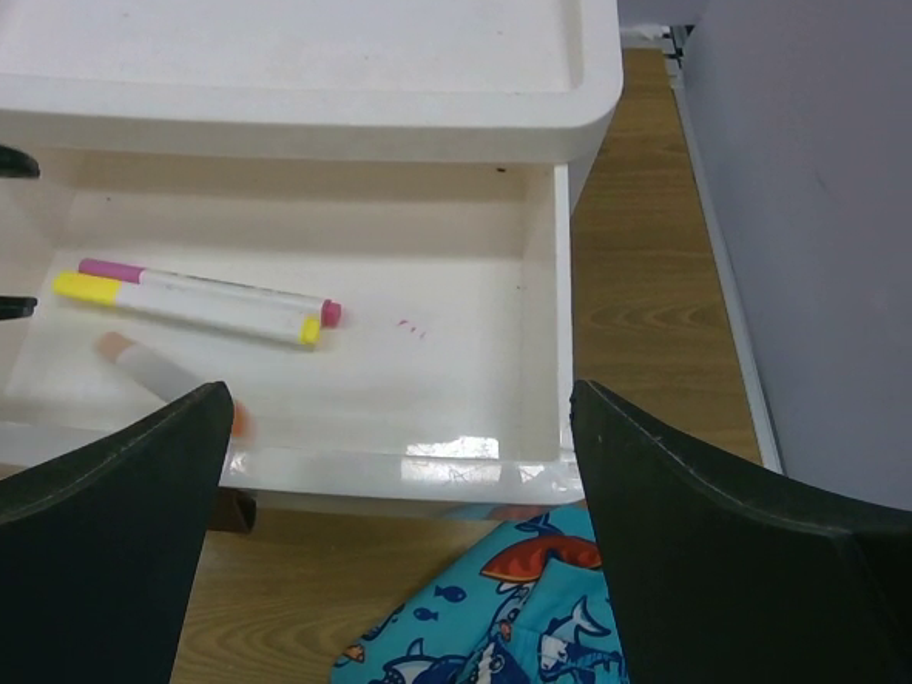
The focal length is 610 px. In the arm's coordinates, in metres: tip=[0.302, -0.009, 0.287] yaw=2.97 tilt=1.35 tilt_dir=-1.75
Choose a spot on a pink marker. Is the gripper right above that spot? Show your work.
Pink marker: pixel (327, 309)
Going straight down, the gripper lands at: (400, 451)
Gap right in the picture ≈ -0.034 m
Gap up in the picture ≈ 0.078 m
Picture right, in the arm's axes = (cos(yaw), sin(yaw)) = (cos(2.97), sin(2.97)) = (-0.985, 0.171)
Picture up, in the arm's axes = (-sin(yaw), cos(yaw)) = (-0.171, -0.985)
Move = gap right * picture right + gap up * picture up = -0.034 * (-0.985, 0.171) + 0.078 * (-0.171, -0.985) = (0.020, -0.083) m
Target = tip + move = (0.302, -0.009) + (0.020, -0.083) = (0.322, -0.092) m
Length of the move = sqrt(0.020^2 + (-0.083)^2) = 0.085 m
Lined up (within 0.02 m)? 0.085 >= 0.02, so no
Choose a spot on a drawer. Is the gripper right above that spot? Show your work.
Drawer: pixel (434, 399)
Going straight down, the gripper lands at: (400, 451)
Gap right in the picture ≈ 0.014 m
Gap up in the picture ≈ 0.040 m
Picture right, in the arm's axes = (cos(yaw), sin(yaw)) = (cos(2.97), sin(2.97)) = (-0.985, 0.171)
Picture up, in the arm's axes = (-sin(yaw), cos(yaw)) = (-0.171, -0.985)
Move = gap right * picture right + gap up * picture up = 0.014 * (-0.985, 0.171) + 0.040 * (-0.171, -0.985) = (-0.021, -0.037) m
Target = tip + move = (0.302, -0.009) + (-0.021, -0.037) = (0.281, -0.046) m
Length of the move = sqrt((-0.021)^2 + (-0.037)^2) = 0.043 m
Lined up (within 0.02 m)? 0.043 >= 0.02, so no
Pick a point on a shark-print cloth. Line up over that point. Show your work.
Shark-print cloth: pixel (519, 613)
Going straight down, the gripper lands at: (400, 451)
Gap right in the picture ≈ 0.069 m
Gap up in the picture ≈ -0.044 m
Picture right, in the arm's axes = (cos(yaw), sin(yaw)) = (cos(2.97), sin(2.97)) = (-0.985, 0.171)
Picture up, in the arm's axes = (-sin(yaw), cos(yaw)) = (-0.171, -0.985)
Move = gap right * picture right + gap up * picture up = 0.069 * (-0.985, 0.171) + (-0.044) * (-0.171, -0.985) = (-0.060, 0.055) m
Target = tip + move = (0.302, -0.009) + (-0.060, 0.055) = (0.242, 0.046) m
Length of the move = sqrt((-0.060)^2 + 0.055^2) = 0.081 m
Lined up before the move (within 0.02 m)? 0.081 >= 0.02, so no
